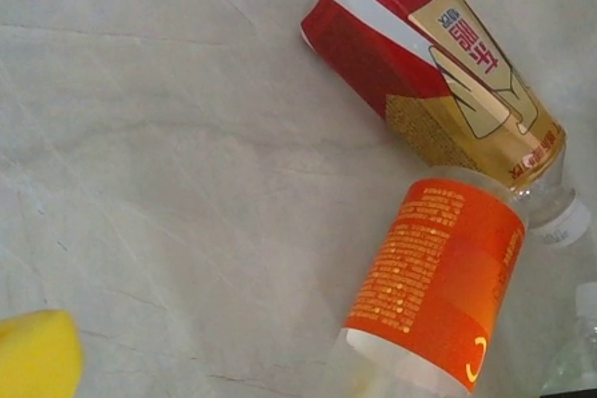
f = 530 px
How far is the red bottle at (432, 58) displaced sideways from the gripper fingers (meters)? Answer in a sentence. Laterally, the red bottle at (432, 58) lies away from the gripper tips by 0.044 m to the right.
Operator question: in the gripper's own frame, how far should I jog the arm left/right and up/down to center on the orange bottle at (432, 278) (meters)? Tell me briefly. You'd move 0.038 m to the right and 0.070 m down.
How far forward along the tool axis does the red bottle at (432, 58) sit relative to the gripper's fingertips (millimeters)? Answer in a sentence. In the pointing direction, the distance still to close between the jaws and the red bottle at (432, 58) is 168 mm.
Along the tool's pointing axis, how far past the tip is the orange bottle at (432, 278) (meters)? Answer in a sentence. Only counting the approach direction, the orange bottle at (432, 278) is forward of the fingertip plane by 0.096 m.
